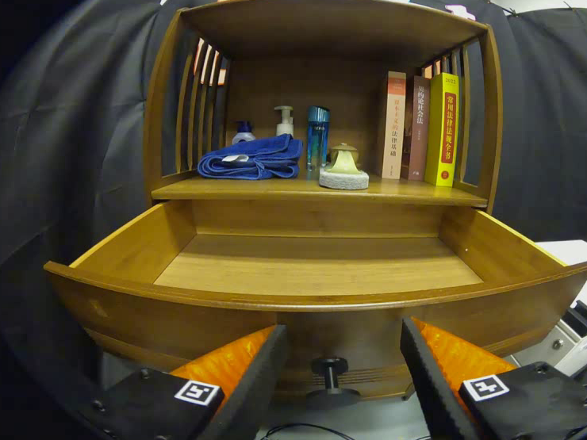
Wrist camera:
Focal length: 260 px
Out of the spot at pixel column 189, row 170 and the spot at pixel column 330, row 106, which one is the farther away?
The spot at pixel column 330, row 106
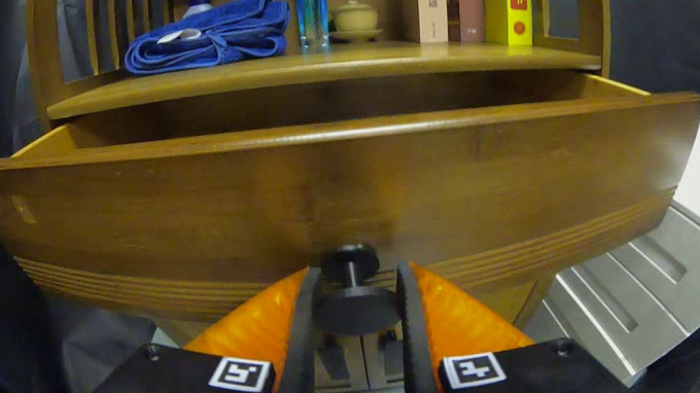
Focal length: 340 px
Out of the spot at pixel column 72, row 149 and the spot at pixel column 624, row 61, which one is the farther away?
The spot at pixel column 624, row 61
